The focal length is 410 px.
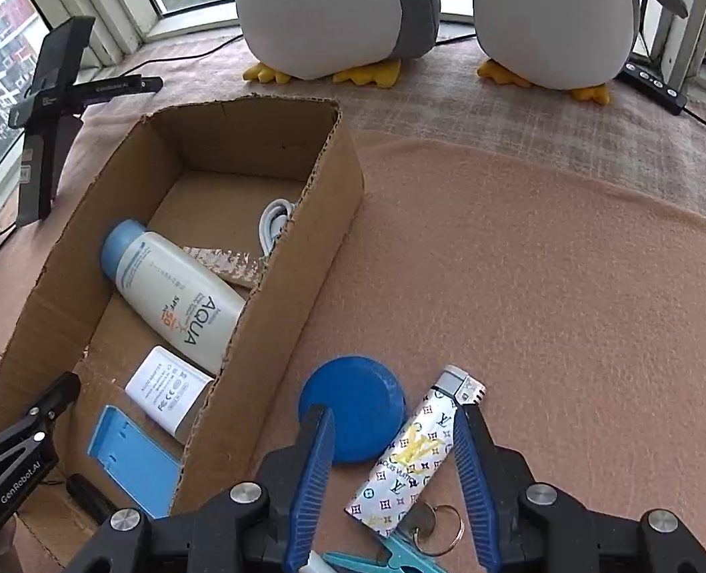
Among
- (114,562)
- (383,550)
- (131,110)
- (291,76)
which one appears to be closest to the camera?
(114,562)

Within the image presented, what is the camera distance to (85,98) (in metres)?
0.32

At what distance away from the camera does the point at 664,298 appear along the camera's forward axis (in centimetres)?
17.6

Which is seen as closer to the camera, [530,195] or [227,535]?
[227,535]

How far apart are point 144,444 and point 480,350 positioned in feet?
0.61

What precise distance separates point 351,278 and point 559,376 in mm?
119

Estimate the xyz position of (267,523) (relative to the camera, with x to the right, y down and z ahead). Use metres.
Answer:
(-0.018, 0.045, 0.069)

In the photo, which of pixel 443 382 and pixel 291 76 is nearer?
pixel 443 382

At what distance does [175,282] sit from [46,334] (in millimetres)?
110

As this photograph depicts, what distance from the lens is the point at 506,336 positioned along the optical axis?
19.0 cm

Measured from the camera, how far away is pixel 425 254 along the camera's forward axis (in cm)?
22.0

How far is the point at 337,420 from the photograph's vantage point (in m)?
0.18

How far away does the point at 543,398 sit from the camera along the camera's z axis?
172 mm

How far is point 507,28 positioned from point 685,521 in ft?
1.04

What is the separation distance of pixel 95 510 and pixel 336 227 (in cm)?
21.1

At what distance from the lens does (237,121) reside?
23.6 centimetres

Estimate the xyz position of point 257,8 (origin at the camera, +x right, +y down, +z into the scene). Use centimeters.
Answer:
(-8.4, -22.7, 27.6)

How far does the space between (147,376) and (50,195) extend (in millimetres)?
303

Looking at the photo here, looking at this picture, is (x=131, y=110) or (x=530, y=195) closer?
(x=530, y=195)

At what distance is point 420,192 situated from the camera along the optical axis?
0.24m

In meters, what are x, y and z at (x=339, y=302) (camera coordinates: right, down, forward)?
(-0.007, 0.009, 0.219)

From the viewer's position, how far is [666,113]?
23.6 cm

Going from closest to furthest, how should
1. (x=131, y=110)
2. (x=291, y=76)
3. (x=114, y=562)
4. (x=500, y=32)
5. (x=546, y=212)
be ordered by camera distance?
(x=114, y=562), (x=546, y=212), (x=500, y=32), (x=291, y=76), (x=131, y=110)
